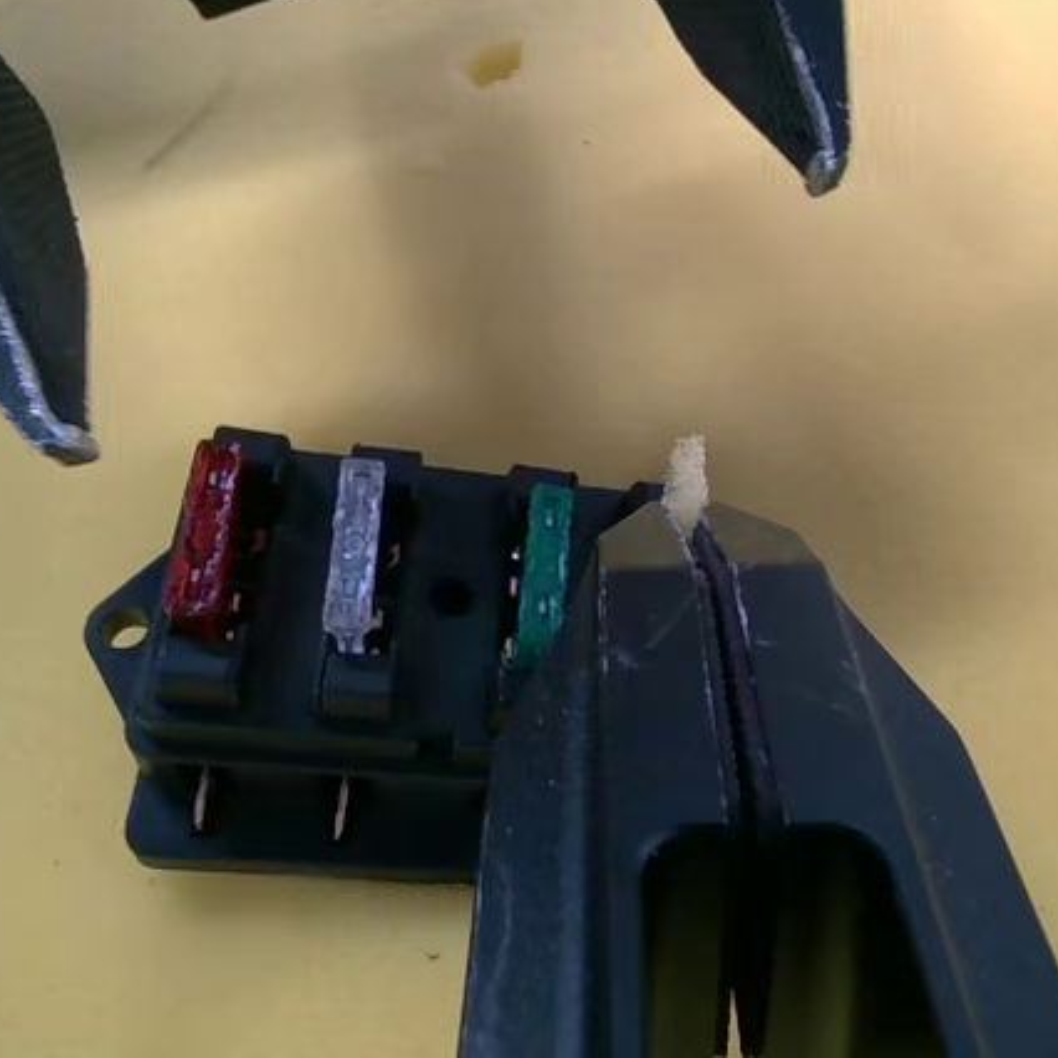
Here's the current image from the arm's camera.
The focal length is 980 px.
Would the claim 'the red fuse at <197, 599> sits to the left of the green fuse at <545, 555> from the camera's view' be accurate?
yes

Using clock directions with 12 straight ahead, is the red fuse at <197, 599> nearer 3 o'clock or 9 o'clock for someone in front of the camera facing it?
3 o'clock

